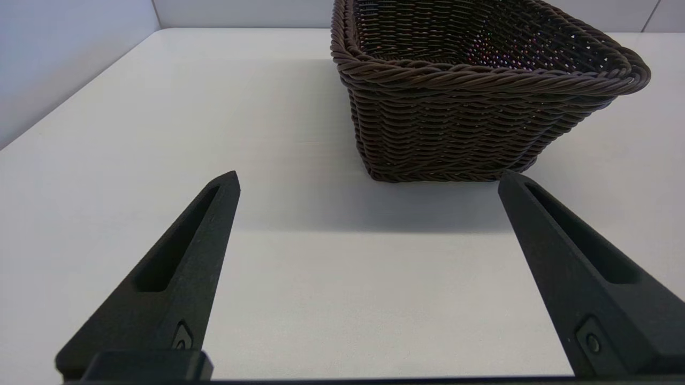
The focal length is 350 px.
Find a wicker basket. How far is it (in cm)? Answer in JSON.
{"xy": [477, 75], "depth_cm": 19.2}
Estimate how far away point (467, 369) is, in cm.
17.4
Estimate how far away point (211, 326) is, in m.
0.192
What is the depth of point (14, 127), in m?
0.342
